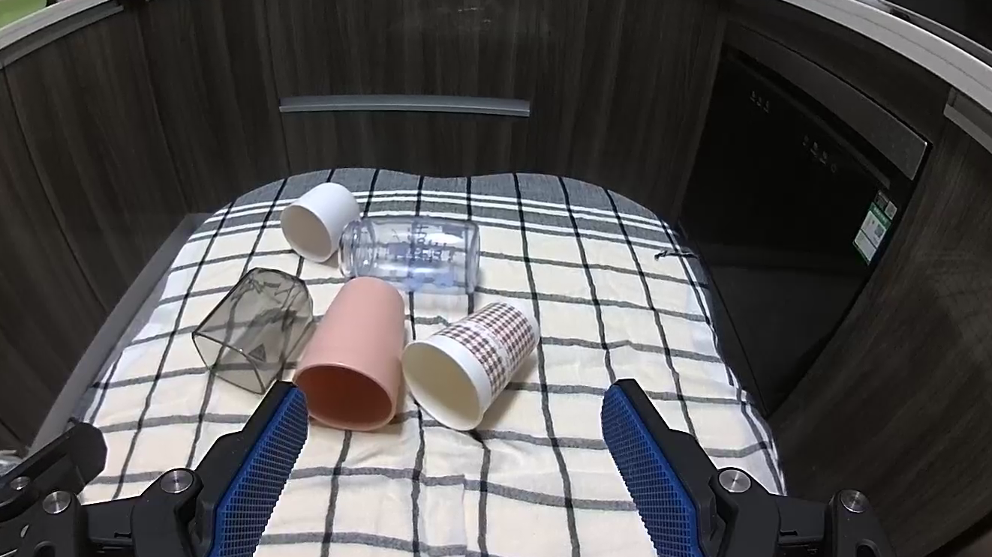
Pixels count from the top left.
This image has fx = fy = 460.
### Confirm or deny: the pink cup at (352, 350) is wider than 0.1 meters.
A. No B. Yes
A

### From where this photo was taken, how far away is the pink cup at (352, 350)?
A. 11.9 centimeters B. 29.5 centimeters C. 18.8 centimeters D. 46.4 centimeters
B

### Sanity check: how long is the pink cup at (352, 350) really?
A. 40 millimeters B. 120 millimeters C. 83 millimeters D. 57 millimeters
B

